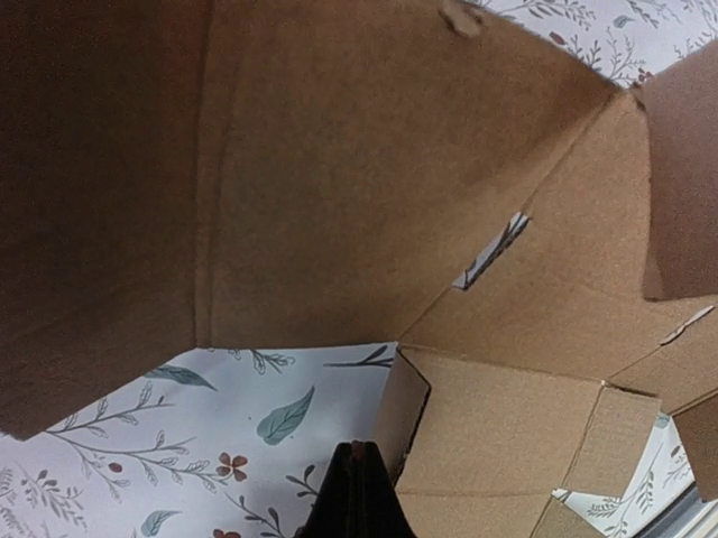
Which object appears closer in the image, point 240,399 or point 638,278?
point 638,278

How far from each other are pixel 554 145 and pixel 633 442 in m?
0.170

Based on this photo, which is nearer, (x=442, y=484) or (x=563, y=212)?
(x=563, y=212)

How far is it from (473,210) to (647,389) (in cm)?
15.5

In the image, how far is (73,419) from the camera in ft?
0.460

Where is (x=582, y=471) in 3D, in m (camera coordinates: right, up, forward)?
(0.109, -0.100, 0.143)

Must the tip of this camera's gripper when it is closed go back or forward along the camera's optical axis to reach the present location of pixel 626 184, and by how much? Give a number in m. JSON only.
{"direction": "back", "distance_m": 0.026}

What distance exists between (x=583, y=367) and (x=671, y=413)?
0.089 metres

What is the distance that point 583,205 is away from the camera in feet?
0.244

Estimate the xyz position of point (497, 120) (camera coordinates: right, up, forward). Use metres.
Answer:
(0.023, 0.023, 0.056)

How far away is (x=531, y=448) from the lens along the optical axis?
0.140 meters

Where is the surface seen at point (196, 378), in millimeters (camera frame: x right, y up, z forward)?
(-65, -47, 143)

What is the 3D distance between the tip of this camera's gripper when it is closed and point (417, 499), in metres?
0.062

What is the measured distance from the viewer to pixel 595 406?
0.146 m

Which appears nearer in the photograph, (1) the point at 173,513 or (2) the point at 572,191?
(2) the point at 572,191

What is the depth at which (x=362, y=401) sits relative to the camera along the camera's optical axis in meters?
0.146

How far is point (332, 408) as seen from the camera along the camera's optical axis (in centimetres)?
14.5

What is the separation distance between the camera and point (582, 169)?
67 mm

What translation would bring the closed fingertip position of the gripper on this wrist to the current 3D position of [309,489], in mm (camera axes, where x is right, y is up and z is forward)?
(-20, -44, 51)

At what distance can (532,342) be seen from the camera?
0.122 meters

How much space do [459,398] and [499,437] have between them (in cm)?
2.9

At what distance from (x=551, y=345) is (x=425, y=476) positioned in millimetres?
69

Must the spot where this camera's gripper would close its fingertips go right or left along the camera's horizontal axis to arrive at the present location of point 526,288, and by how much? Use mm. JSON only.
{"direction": "right", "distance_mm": 47}

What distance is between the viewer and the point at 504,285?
9.9 cm

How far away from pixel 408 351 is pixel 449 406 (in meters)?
0.027
